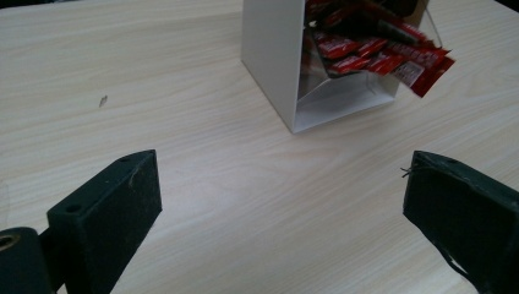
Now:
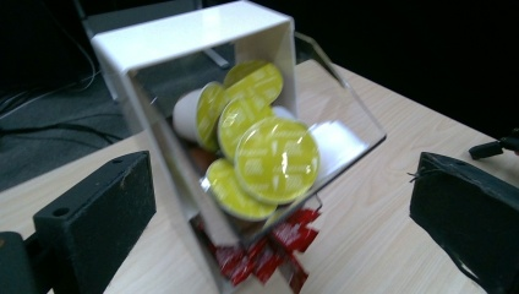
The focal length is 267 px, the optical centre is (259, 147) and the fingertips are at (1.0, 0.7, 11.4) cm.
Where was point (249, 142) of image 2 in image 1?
out of view
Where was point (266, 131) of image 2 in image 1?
out of view
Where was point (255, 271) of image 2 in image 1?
[368, 66]
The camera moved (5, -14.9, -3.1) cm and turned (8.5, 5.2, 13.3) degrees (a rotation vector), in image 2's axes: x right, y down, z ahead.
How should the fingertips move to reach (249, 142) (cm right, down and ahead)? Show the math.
In image 1: out of view, so can't triangulate
Depth by eye ≈ 17.0 cm
Right of the camera = (x - centre x) × depth / focal length = (249 - 259) × 17.0 / 267 = -0.6 cm
Down from the camera = (y - centre y) × depth / focal length = (142 - 147) × 17.0 / 267 = -0.3 cm
Offset = (right, down, depth) - fingertips = (-0.6, -0.3, 17.0) - (1.0, 0.7, 11.4) = (-1.6, -1.0, 5.6) cm
Between the fingers? no
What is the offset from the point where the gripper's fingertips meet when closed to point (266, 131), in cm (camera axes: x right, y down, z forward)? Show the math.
In image 1: out of view, so can't triangulate
Depth by eye ≈ 17.1 cm
Right of the camera = (x - centre x) × depth / focal length = (266 - 259) × 17.1 / 267 = 0.4 cm
Down from the camera = (y - centre y) × depth / focal length = (131 - 147) × 17.1 / 267 = -1.0 cm
Offset = (right, down, depth) - fingertips = (0.4, -1.0, 17.1) - (1.0, 0.7, 11.4) = (-0.6, -1.7, 5.7) cm
Between the fingers? no
